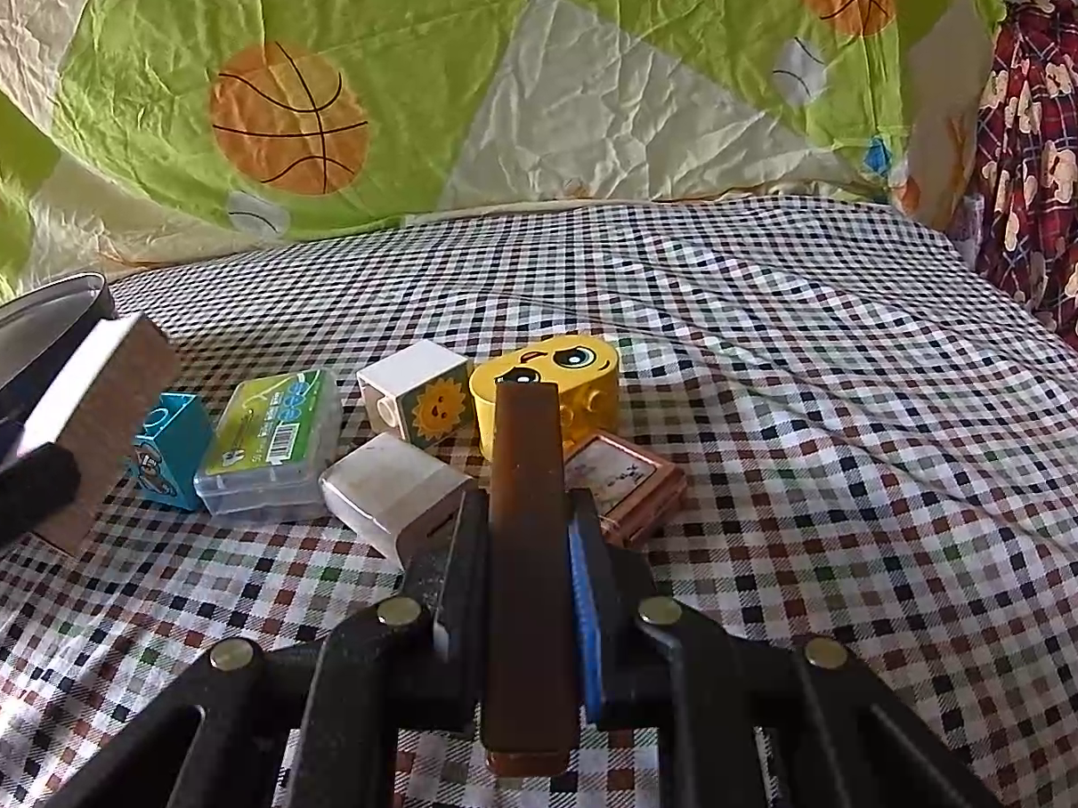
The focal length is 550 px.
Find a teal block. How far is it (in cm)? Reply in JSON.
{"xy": [173, 446], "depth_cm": 18.3}
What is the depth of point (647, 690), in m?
0.07
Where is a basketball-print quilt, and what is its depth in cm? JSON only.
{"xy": [427, 19], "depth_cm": 39.9}
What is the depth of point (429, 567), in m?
0.09
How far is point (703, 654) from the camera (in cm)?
6.7
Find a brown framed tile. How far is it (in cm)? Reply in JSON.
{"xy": [628, 476], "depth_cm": 17.7}
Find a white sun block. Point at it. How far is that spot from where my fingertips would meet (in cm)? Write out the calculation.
Where the fingertips would meet: at (526, 514), depth: about 12.9 cm
White sun block: at (419, 400), depth: about 21.4 cm
Forward = object depth - fingertip depth = 21.4 - 12.9 = 8.5 cm
Right of the fingertips: about -4.2 cm
Down from the fingertips: about -2.2 cm
Total distance = sqrt(forward^2 + right^2 + down^2) = sqrt(8.5^2 + (-4.2)^2 + (-2.2)^2) = 9.7 cm
